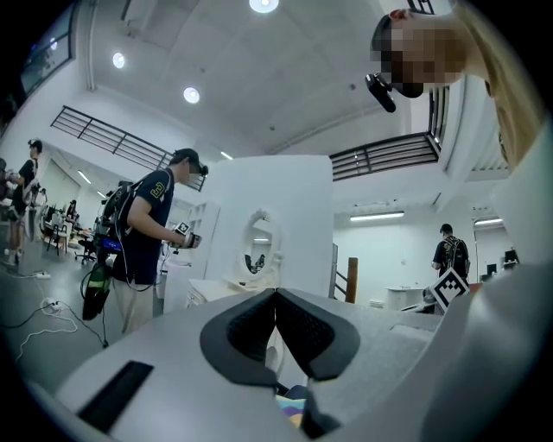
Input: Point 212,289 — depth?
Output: Around 108.1 centimeters.
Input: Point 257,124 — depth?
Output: Around 470.6 centimeters.
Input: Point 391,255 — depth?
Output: Around 244.4 centimeters.
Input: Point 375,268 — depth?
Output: Around 261.4 centimeters.
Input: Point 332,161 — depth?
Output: Around 294.3 centimeters.
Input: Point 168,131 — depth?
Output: Around 347.9 centimeters.
